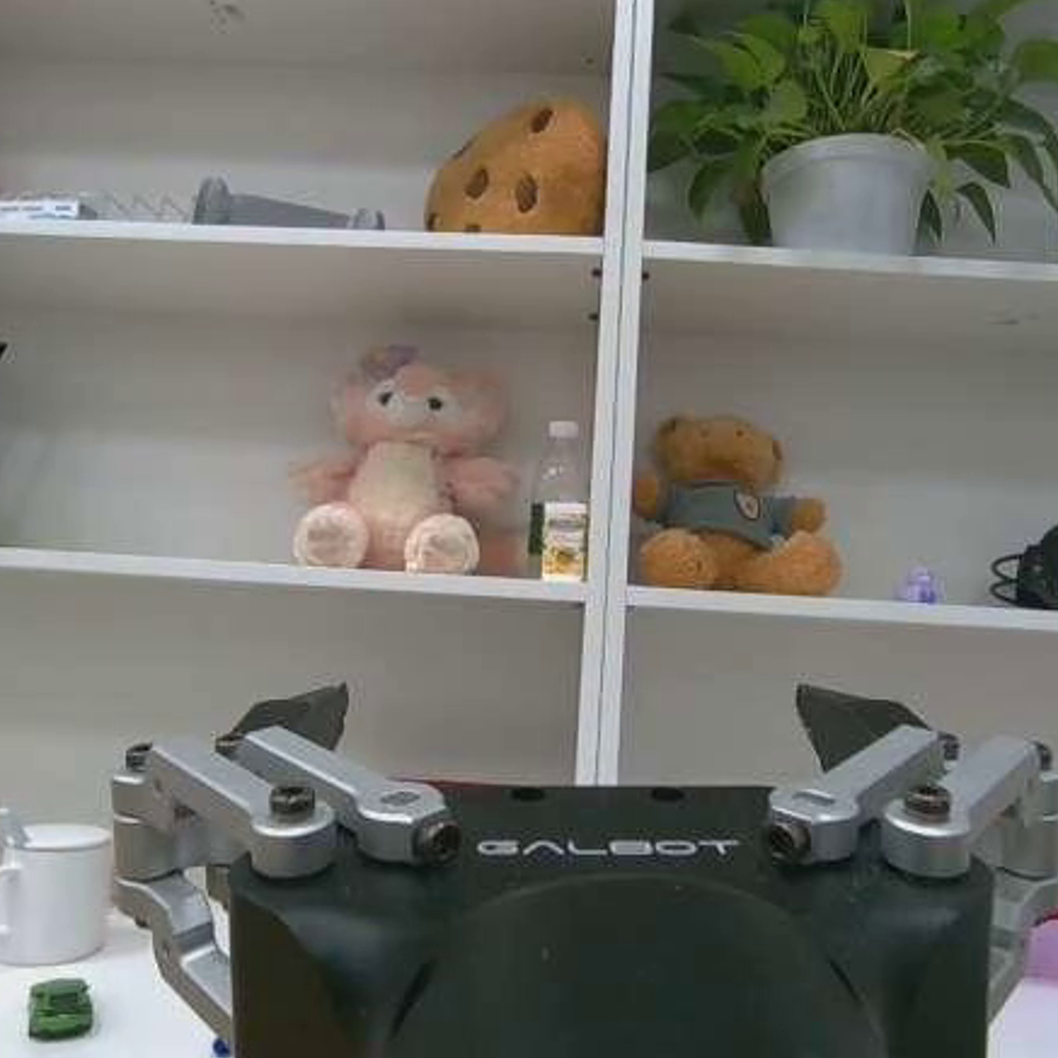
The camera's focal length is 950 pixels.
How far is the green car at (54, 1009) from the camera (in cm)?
61.8
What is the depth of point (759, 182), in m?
1.048
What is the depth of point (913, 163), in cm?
96.8
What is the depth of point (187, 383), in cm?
118.6
